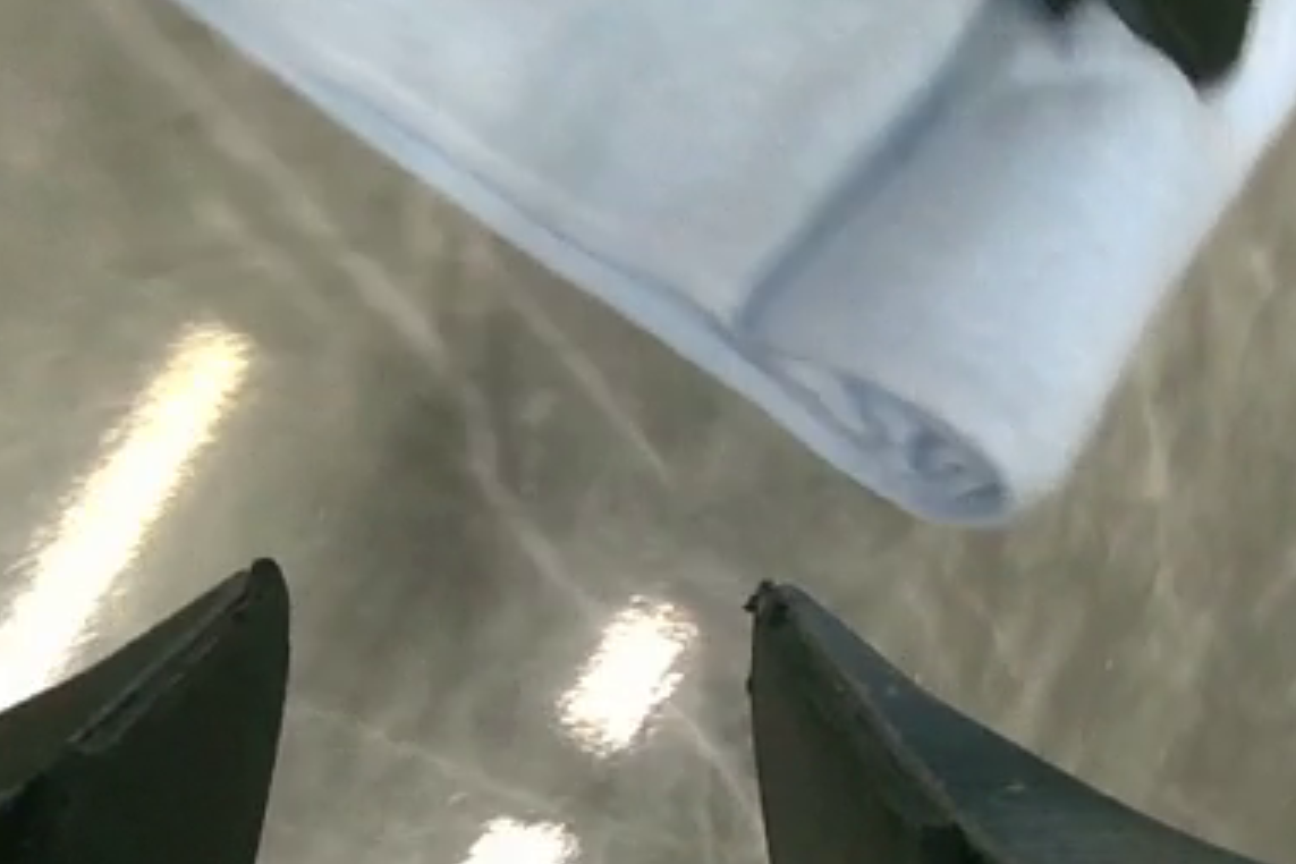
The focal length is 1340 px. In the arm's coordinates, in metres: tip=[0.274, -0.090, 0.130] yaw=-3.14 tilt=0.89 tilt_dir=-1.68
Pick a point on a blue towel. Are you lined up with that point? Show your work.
Blue towel: pixel (716, 66)
Where the gripper would land if lowered straight down: (459, 537)
Offset right in the image ≈ 0.050 m
Offset up in the image ≈ 0.097 m
Image right, in the arm's axes = (cos(yaw), sin(yaw)) = (cos(-3.14), sin(-3.14)) = (-1.000, -0.002)
Image up, in the arm's axes = (-sin(yaw), cos(yaw)) = (0.002, -1.000)
Move = offset right × image right + offset up × image up = 0.050 × (-1.000, -0.002) + 0.097 × (0.002, -1.000) = (-0.050, -0.097) m
New position = tip + move = (0.274, -0.090) + (-0.050, -0.097) = (0.224, -0.187) m
Length of the move = √((-0.050)² + (-0.097)²) = 0.109 m
Lined up (within 0.02 m)? 0.109 ≥ 0.02, so no
